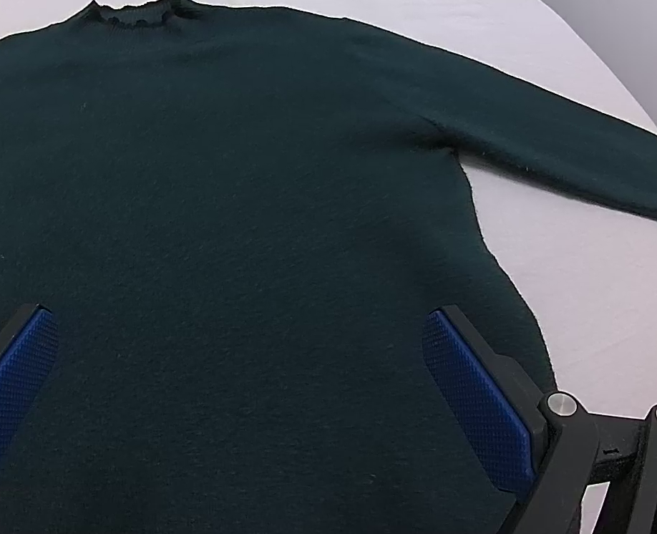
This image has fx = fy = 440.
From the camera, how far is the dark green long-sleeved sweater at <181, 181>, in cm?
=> 24.7 centimeters
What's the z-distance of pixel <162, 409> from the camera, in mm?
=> 184 millimeters
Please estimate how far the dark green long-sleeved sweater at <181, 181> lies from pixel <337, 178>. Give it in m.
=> 0.094 meters
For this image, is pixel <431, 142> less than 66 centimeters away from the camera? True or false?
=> true
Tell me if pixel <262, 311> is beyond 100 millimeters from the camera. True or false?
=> true
